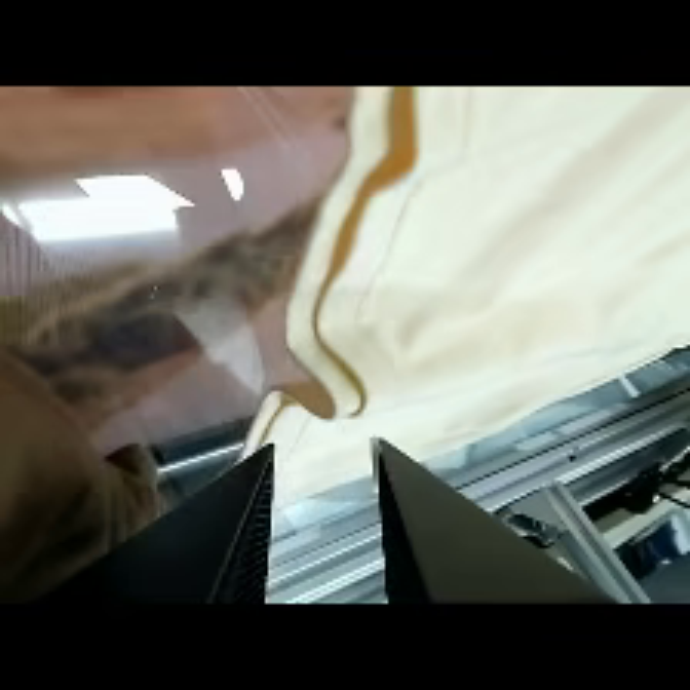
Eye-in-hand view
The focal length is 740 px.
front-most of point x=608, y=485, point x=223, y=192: point x=223, y=192
